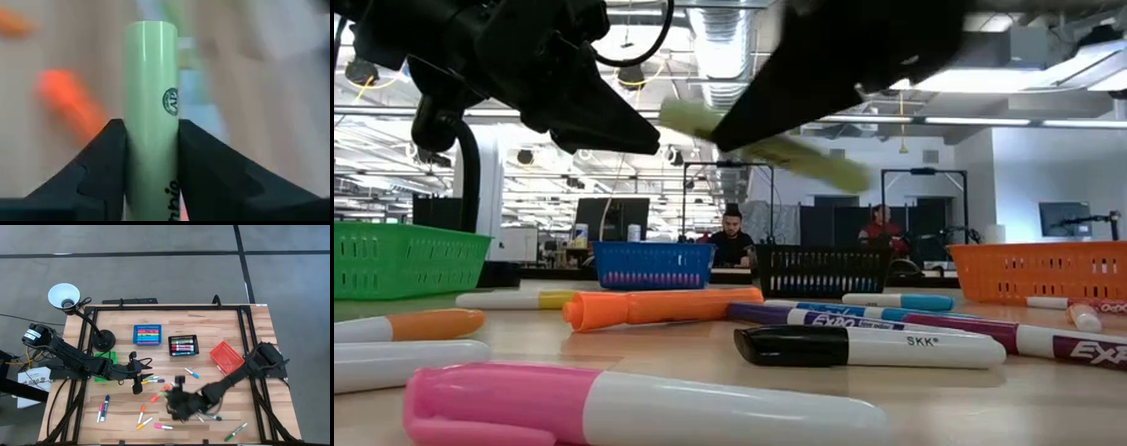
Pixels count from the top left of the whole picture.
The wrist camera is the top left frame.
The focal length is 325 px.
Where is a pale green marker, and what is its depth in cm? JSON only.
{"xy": [148, 83], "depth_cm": 9.5}
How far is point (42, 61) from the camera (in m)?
0.219
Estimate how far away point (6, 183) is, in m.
0.175
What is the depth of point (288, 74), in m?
0.309
